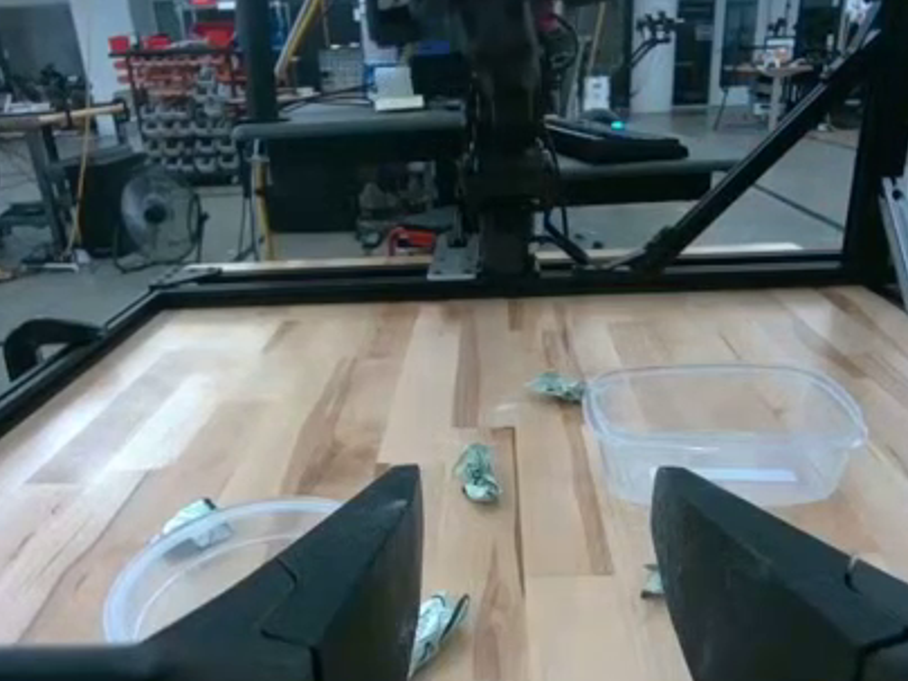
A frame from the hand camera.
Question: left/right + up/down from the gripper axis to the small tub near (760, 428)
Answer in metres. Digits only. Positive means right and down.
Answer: [+0.171, +0.138]

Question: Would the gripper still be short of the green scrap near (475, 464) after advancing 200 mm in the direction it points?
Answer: yep

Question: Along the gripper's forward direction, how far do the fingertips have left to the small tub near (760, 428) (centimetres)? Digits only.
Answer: 32.8

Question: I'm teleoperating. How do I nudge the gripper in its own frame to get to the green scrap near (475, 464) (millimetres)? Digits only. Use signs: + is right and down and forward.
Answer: [-11, +141, +284]

